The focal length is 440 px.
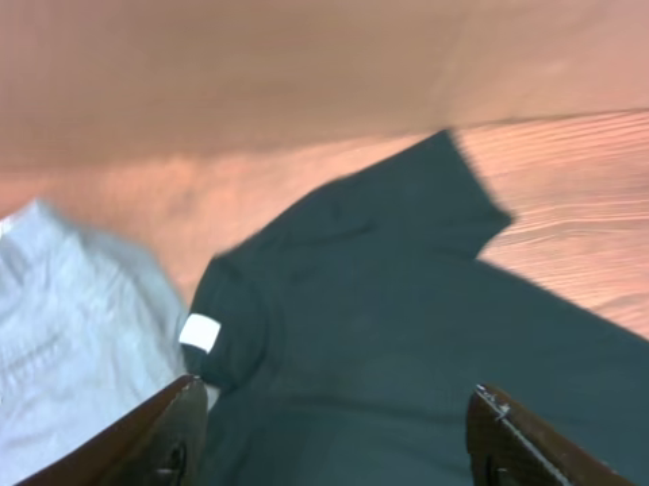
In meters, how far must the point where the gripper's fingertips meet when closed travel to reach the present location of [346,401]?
0.392

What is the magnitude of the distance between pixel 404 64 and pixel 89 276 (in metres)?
0.363

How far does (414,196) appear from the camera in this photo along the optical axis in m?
0.549

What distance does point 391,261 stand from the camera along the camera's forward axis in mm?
519

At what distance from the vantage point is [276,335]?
482mm

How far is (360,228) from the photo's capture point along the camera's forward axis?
0.530 m

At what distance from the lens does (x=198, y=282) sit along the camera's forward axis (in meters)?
0.499

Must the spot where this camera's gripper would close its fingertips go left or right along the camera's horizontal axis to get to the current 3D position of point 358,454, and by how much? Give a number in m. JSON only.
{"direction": "right", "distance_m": 0.033}

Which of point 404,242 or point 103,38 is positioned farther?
point 404,242

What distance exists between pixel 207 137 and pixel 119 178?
0.122 metres

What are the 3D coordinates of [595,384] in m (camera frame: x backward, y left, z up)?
(-0.481, -0.307, -0.160)

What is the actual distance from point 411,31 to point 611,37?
0.765 feet

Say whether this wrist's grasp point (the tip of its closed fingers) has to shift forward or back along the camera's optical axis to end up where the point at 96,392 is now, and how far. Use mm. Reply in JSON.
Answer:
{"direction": "forward", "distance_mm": 287}

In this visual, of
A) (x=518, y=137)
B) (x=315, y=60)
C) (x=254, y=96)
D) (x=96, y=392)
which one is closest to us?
(x=96, y=392)

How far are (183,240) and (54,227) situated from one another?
143 mm

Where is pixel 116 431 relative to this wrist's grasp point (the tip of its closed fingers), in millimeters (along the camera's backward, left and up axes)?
(27, 34, 5)

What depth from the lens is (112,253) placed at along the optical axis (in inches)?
17.91

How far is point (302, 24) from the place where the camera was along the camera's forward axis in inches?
14.61

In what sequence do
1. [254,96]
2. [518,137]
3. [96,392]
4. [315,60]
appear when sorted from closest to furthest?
1. [96,392]
2. [315,60]
3. [254,96]
4. [518,137]

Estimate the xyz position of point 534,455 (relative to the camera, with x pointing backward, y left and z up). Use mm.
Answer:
(-64, -31, -32)

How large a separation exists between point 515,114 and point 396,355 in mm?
359

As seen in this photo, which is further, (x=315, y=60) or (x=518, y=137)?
(x=518, y=137)

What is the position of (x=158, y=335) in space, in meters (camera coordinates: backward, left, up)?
(-0.414, 0.154, -0.087)

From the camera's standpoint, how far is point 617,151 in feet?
1.936

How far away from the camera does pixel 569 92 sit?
0.546m

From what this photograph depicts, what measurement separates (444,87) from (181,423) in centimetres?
48.9

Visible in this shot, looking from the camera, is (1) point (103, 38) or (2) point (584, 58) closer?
(1) point (103, 38)
